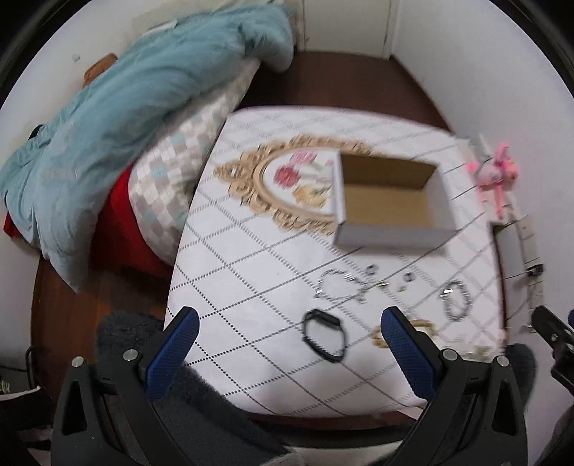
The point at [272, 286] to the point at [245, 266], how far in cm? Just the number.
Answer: 4.8
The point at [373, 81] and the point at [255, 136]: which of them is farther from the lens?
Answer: point at [373, 81]
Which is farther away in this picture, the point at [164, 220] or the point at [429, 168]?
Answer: point at [164, 220]
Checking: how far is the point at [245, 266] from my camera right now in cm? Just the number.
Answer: 30.1
